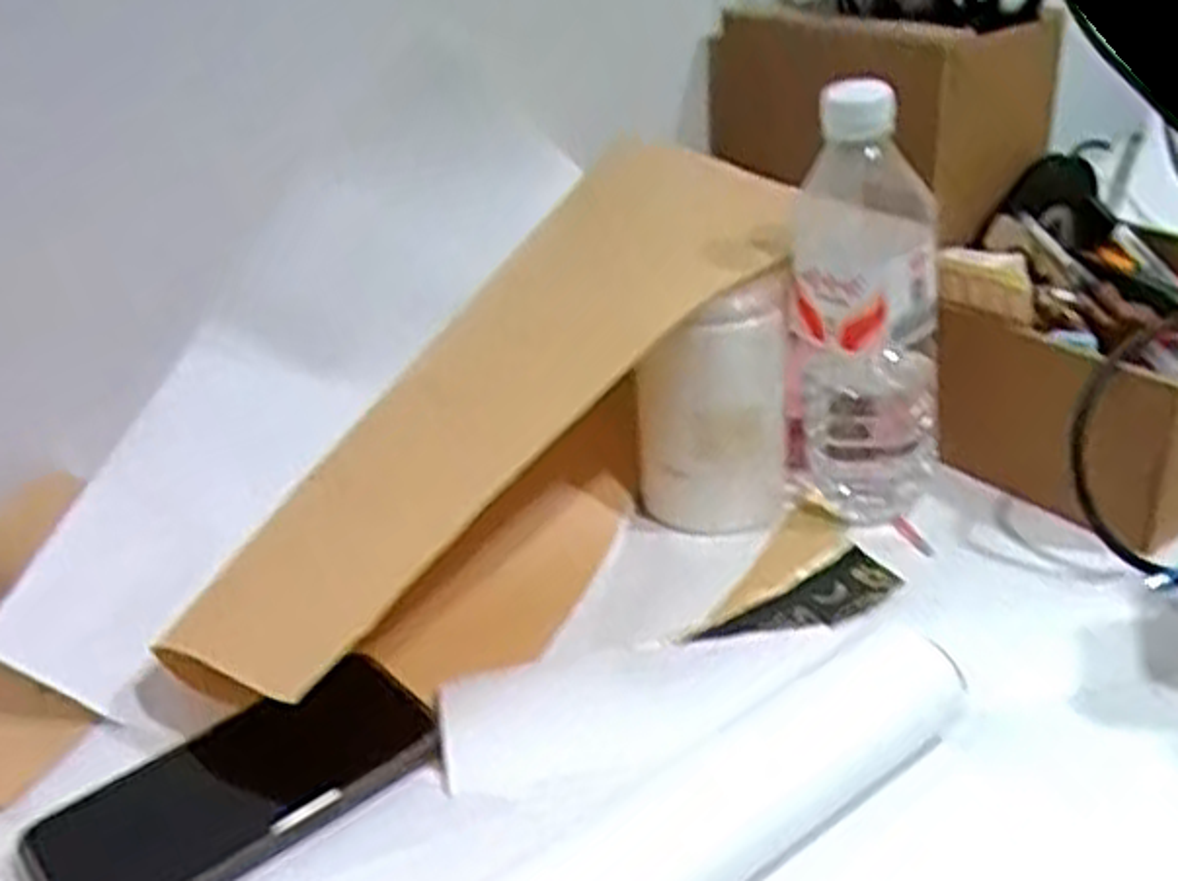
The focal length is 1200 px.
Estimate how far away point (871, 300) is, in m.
0.592
